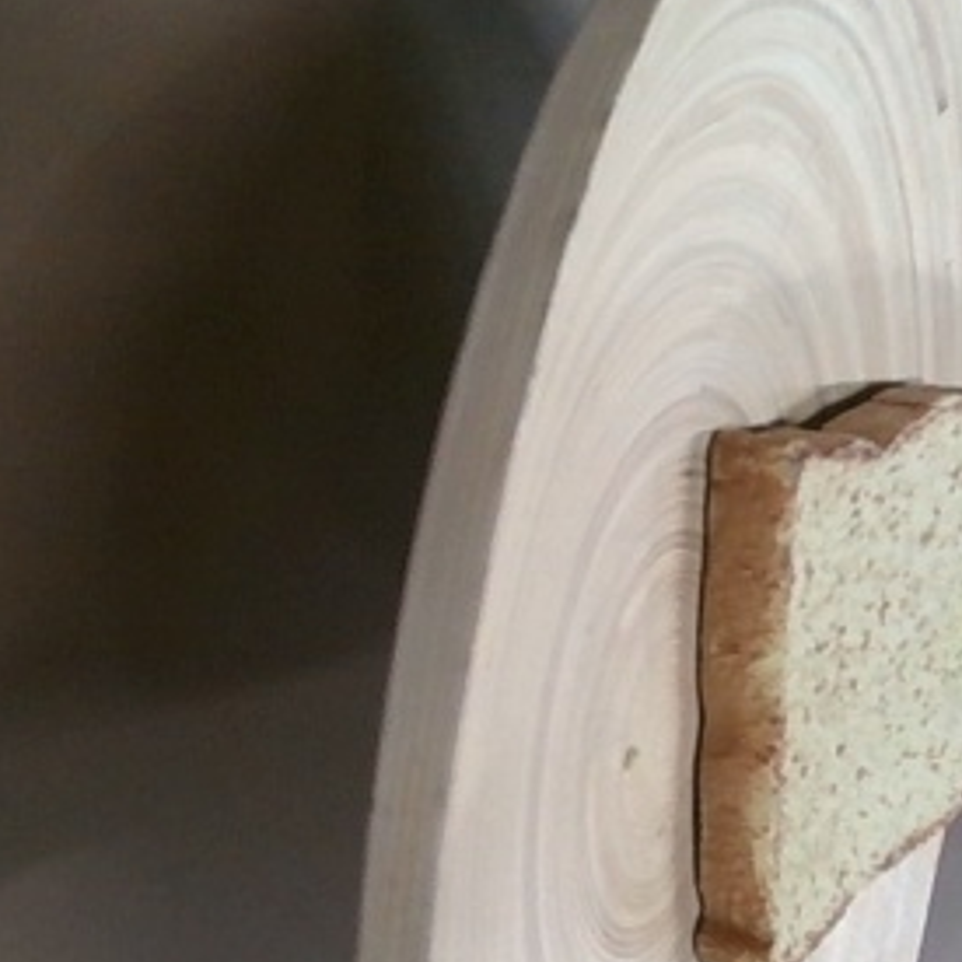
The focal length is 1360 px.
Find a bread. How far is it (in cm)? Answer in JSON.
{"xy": [879, 540], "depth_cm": 26.2}
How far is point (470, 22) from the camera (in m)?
0.253
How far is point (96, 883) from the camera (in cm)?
23.8
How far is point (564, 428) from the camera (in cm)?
18.5
